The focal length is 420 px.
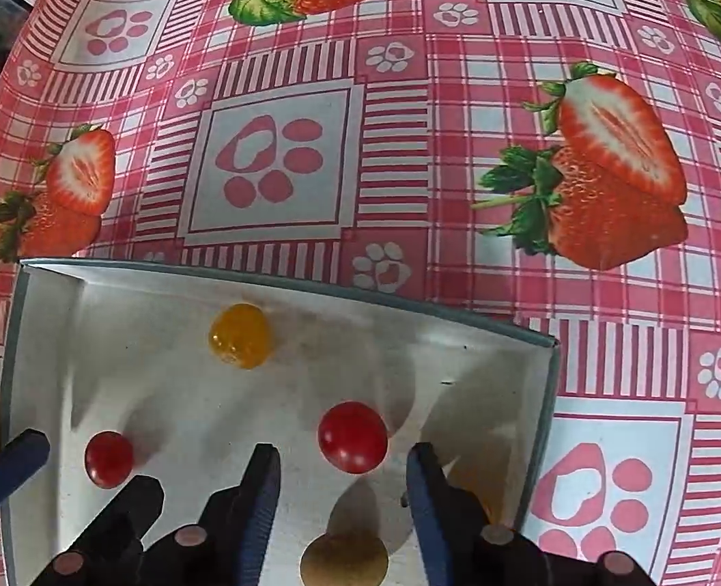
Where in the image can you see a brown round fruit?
(343, 567)

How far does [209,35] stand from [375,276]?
0.556 ft

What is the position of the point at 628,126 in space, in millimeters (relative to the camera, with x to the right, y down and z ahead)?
(104, -69, 130)

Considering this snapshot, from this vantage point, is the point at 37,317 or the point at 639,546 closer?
the point at 639,546

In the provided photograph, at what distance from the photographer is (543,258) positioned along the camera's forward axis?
0.429 ft

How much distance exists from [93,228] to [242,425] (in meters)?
0.130

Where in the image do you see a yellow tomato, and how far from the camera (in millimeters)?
(240, 335), 130 millimeters

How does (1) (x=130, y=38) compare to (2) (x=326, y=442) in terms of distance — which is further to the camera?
(1) (x=130, y=38)

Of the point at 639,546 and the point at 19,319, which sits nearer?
the point at 639,546

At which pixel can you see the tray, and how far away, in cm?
(283, 284), 11.4 cm

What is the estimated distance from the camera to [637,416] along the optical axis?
11.3 centimetres

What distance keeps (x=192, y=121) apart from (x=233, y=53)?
0.140ft

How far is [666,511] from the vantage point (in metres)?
0.102

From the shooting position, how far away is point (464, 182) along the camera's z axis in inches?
5.58

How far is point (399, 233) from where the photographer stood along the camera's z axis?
0.471ft

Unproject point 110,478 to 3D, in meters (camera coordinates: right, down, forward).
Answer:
(-0.098, 0.070, 0.131)

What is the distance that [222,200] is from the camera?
16.4 cm

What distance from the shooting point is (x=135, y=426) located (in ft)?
0.492

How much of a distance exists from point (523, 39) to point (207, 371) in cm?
18.8

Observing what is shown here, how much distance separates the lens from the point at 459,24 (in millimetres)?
156
